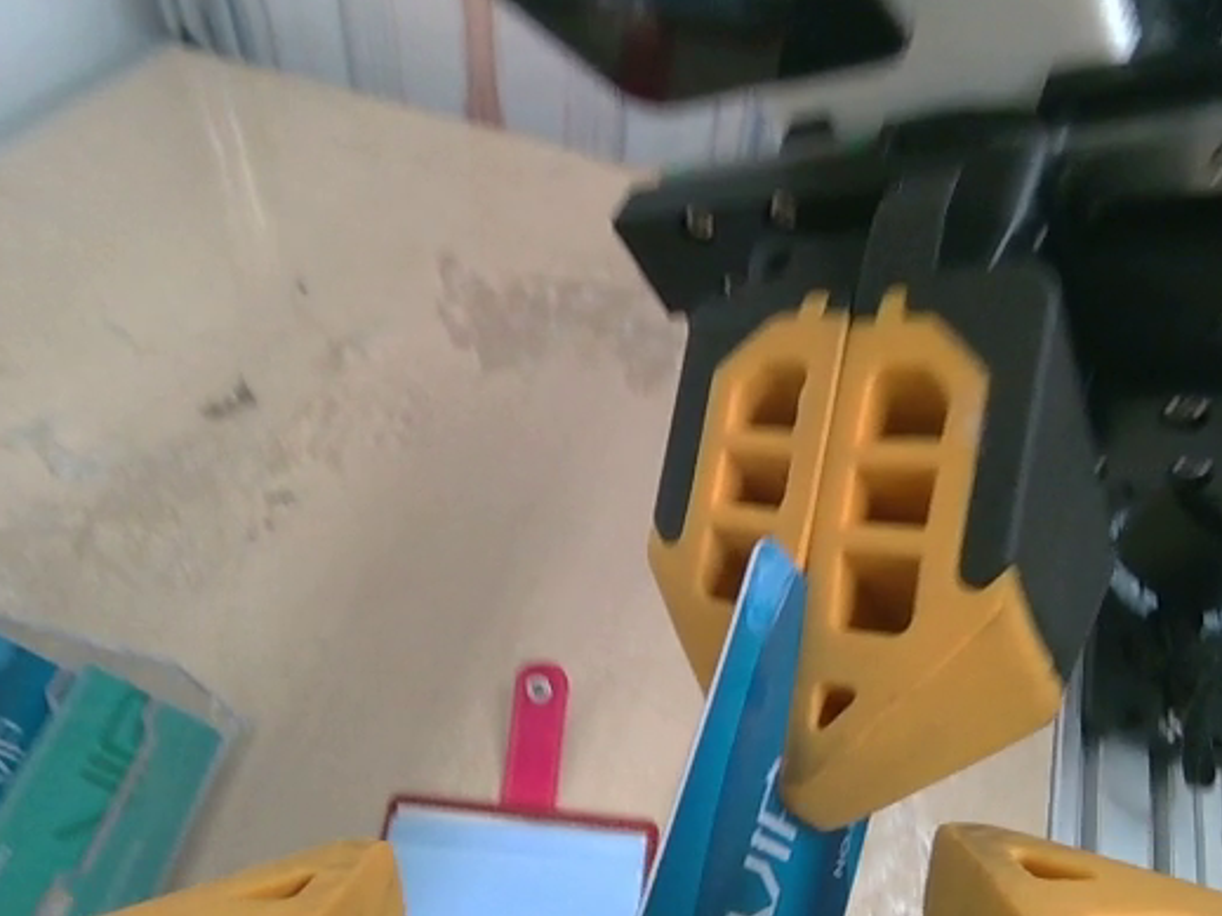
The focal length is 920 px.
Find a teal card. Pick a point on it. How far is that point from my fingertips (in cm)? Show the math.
Where the fingertips would meet: pixel (655, 868), depth ≈ 9.4 cm
Teal card: pixel (83, 834), depth ≈ 30.5 cm
Forward = object depth - fingertip depth = 30.5 - 9.4 = 21.1 cm
Right of the fingertips ≈ -19.0 cm
Down from the fingertips ≈ 6.7 cm
Distance = √(forward² + right² + down²) = √(21.1² + (-19.0)² + 6.7²) = 29.2 cm
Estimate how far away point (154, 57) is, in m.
0.70
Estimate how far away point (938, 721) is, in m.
0.11
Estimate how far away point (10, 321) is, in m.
0.50
